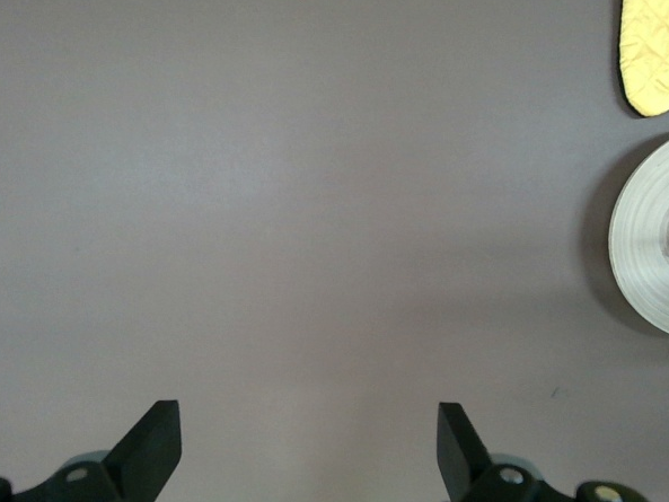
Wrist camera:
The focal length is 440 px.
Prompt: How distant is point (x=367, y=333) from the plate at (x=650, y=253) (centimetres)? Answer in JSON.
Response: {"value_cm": 41.7}

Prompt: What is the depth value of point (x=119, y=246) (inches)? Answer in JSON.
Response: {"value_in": 25.7}

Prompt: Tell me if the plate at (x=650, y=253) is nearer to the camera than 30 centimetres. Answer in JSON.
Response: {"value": false}

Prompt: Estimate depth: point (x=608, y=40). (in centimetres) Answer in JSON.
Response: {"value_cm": 59.9}

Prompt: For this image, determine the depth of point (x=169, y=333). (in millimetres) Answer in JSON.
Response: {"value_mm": 666}

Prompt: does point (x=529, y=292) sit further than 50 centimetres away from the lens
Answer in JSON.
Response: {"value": true}

